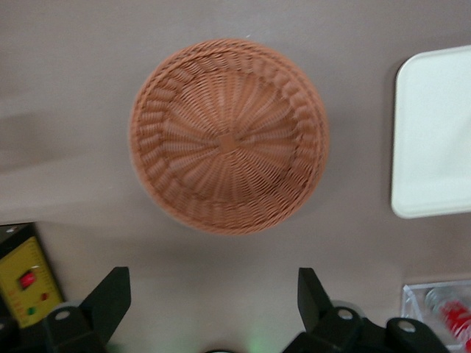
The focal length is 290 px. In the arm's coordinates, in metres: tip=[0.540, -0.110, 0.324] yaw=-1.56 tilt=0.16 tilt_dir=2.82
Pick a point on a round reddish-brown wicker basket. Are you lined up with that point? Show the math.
Round reddish-brown wicker basket: pixel (229, 136)
Where the gripper would land: (239, 151)
Gap right in the picture: about -0.015 m
Gap up in the picture: about 0.024 m
Picture right, in the arm's axes = (cos(yaw), sin(yaw)) = (cos(-1.56), sin(-1.56)) = (0.011, -1.000)
Picture up, in the arm's axes = (-sin(yaw), cos(yaw)) = (1.000, 0.011)
Move = gap right * picture right + gap up * picture up = -0.015 * (0.011, -1.000) + 0.024 * (1.000, 0.011) = (0.024, 0.015) m
Target = tip + move = (0.540, -0.110) + (0.024, 0.015) = (0.564, -0.095) m
Distance to move = sqrt(0.024^2 + 0.015^2) = 0.028 m
Lined up (within 0.02 m)? 0.028 >= 0.02, so no
